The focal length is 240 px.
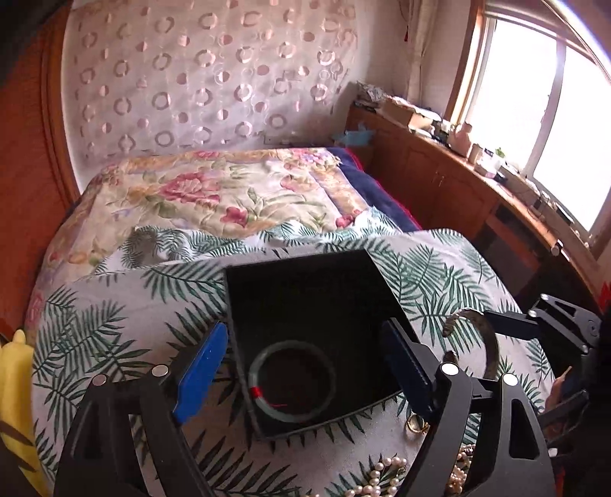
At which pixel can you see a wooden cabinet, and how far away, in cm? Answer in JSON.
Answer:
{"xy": [451, 184], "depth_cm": 114.9}

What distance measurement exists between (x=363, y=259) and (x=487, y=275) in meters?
0.279

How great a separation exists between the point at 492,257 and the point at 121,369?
1.810 metres

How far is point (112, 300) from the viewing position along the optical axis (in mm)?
190

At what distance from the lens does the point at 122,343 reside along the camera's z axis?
0.164 m

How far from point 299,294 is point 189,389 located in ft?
0.493

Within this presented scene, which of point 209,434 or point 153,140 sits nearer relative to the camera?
point 209,434

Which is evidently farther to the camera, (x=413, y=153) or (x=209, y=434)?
(x=413, y=153)

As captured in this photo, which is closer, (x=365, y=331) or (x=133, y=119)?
(x=365, y=331)

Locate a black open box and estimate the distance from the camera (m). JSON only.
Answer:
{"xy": [306, 283], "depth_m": 0.210}

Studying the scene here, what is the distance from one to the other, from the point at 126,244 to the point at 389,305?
0.746 meters

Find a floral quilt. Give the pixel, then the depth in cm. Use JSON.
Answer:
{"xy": [214, 199], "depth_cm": 81.7}

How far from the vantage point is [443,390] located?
62 millimetres

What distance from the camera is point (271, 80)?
4.670 ft

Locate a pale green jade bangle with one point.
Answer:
(292, 377)

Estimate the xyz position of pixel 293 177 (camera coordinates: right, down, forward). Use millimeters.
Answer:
(-51, -374, 1022)

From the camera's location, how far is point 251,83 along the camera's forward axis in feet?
4.568

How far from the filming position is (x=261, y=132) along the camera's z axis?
68.96 inches

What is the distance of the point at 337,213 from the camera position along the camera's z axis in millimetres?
858

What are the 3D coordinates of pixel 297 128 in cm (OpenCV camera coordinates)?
(-6.7, -112.9, 179.2)

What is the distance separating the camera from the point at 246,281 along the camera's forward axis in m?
0.186
